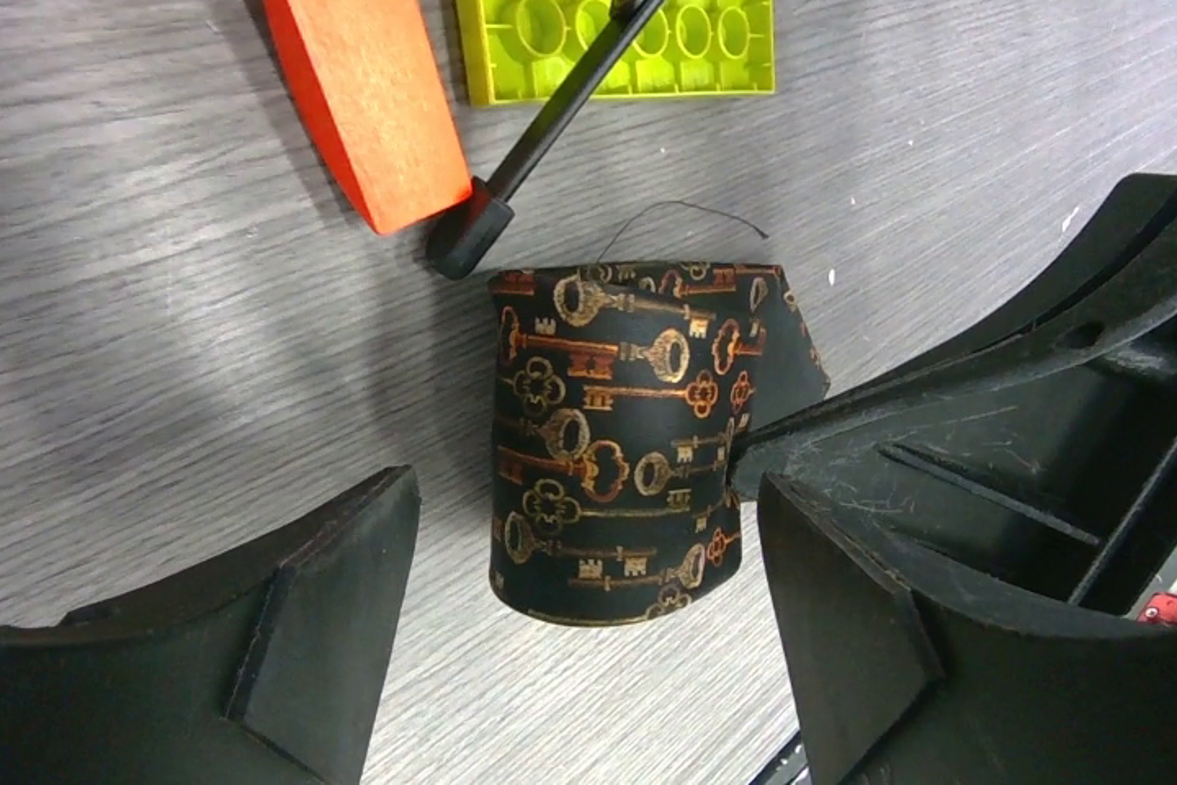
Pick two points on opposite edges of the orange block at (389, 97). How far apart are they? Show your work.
True size: about 2.7 cm
Edge pixels: (305, 123), (439, 83)
Apparent size = sqrt((439 - 305)^2 + (123 - 83)^2) = 140 px
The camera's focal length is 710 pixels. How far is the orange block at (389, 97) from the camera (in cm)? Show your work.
Distance from the camera = focal length * true size / apparent size = 710 * 2.7 / 140 = 13.7 cm
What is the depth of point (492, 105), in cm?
16.2
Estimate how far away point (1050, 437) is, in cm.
15.8
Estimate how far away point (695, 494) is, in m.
0.16
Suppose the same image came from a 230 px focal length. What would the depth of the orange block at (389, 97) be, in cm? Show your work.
Distance from the camera = focal length * true size / apparent size = 230 * 2.7 / 140 = 4.4 cm
